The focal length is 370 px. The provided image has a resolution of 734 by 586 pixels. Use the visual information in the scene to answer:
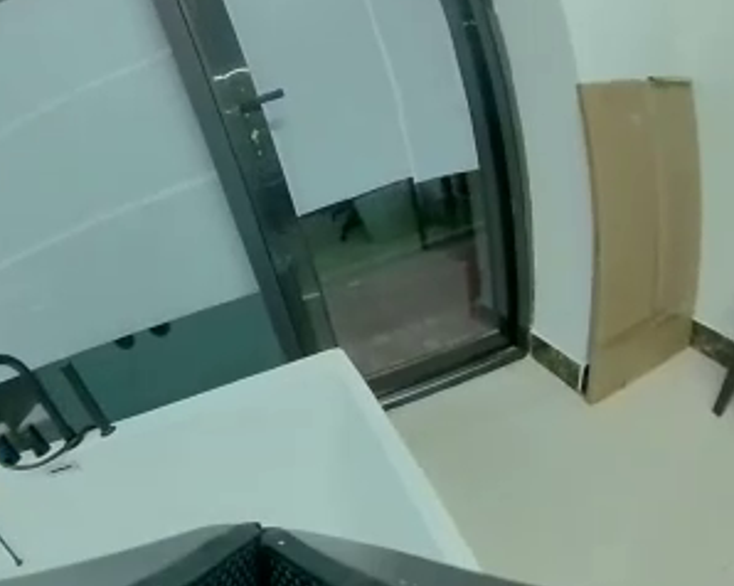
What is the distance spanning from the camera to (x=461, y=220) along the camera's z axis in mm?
1307

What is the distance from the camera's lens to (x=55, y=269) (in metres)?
0.908

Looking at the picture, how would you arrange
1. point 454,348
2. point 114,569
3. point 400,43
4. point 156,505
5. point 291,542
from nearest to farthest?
1. point 114,569
2. point 291,542
3. point 156,505
4. point 400,43
5. point 454,348

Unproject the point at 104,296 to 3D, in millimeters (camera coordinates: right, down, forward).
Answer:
(-814, -9, 986)

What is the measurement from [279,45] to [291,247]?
1.906ft

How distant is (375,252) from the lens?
4.066 feet

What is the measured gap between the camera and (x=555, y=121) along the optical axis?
105.4 cm

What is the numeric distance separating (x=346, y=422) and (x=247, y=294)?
0.600 meters

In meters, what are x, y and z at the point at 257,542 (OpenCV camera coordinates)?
(-0.027, 0.067, 0.083)

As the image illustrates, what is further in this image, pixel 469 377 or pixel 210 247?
pixel 469 377

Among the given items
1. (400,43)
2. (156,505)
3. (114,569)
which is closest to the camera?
(114,569)

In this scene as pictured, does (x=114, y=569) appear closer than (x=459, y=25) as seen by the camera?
Yes

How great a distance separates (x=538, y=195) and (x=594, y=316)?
423 mm

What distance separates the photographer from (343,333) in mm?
1294

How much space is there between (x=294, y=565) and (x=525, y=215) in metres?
1.403

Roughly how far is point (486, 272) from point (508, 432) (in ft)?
1.866

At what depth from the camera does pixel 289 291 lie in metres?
1.155

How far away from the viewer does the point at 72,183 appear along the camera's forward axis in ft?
2.839

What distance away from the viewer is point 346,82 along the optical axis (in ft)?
3.398

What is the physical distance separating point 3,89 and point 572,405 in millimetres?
2074

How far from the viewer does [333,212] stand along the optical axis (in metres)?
1.152

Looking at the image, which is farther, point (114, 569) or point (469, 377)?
point (469, 377)

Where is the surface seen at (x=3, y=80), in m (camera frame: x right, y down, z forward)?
(-0.987, -0.682, 0.701)
